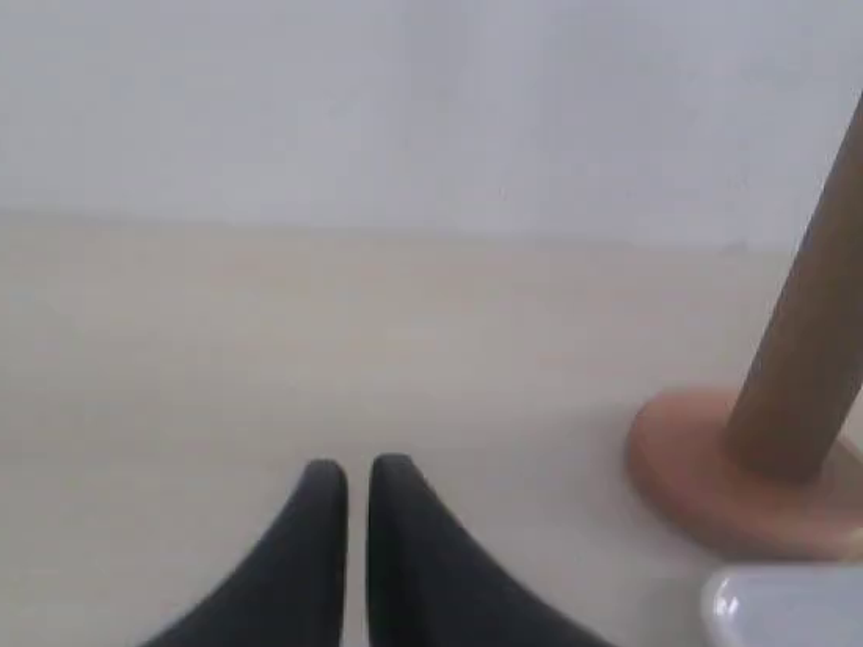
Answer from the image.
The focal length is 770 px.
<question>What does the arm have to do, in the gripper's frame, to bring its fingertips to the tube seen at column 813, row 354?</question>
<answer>21.6 cm right, 6.5 cm down and 24.7 cm forward.</answer>
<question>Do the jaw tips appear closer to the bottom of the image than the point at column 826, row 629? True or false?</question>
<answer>False.</answer>
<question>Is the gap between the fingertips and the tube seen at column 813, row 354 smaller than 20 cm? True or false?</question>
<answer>False.</answer>
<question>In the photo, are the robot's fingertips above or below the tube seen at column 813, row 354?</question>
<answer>Below.</answer>
